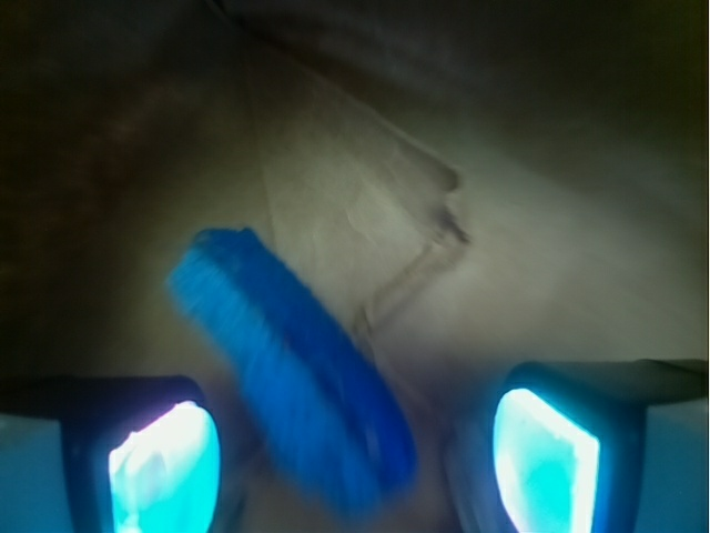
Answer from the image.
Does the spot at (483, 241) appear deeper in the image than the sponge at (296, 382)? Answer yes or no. yes
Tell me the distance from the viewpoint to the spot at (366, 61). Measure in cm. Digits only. 10.3
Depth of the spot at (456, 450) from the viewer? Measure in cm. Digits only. 9.8
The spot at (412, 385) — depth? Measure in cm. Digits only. 10.0
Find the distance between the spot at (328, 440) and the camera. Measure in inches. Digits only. 2.8
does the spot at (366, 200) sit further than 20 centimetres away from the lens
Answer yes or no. no
